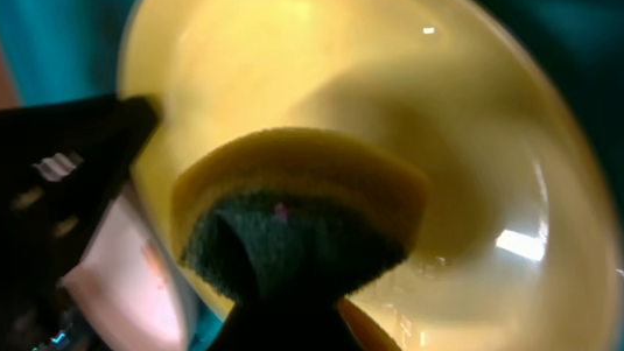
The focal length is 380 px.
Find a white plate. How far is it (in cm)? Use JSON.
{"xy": [296, 33], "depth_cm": 12.4}
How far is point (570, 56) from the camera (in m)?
0.09
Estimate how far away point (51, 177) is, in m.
0.15
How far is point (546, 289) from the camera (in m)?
0.10
